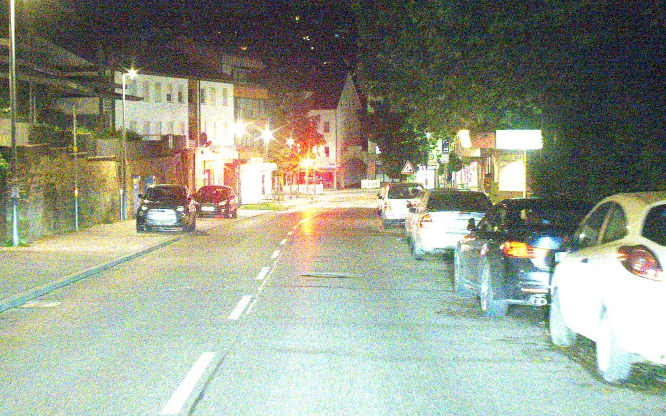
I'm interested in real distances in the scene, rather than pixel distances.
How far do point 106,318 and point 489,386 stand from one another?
21.9 feet

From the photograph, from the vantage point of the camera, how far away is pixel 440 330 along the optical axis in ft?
46.4

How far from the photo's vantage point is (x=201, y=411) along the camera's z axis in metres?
8.87

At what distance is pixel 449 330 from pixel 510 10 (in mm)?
7021

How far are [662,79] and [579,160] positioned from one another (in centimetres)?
688

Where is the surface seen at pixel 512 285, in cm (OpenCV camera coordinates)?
(197, 85, 1444)

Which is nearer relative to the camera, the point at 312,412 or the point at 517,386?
the point at 312,412

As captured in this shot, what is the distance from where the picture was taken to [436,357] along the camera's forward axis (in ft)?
39.1

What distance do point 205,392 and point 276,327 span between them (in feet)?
15.5

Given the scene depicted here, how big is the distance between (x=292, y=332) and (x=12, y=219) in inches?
699

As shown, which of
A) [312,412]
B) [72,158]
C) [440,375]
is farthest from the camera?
[72,158]

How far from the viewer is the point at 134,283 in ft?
69.5

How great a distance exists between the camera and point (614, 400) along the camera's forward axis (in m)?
9.60

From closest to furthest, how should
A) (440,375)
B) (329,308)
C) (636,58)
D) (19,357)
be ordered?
(440,375) → (19,357) → (329,308) → (636,58)

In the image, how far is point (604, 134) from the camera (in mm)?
30001

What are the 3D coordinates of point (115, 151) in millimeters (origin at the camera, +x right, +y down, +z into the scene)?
(-9159, -2373, 55444)

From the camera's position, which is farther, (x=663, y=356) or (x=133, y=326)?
(x=133, y=326)

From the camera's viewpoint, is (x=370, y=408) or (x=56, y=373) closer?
(x=370, y=408)

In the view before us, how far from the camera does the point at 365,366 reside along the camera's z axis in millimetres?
11125

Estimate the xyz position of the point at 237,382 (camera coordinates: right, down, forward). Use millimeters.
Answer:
(-753, 1361, 10322)

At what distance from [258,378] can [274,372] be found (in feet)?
1.12

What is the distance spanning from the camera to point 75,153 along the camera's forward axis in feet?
135

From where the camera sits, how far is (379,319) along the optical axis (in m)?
15.3
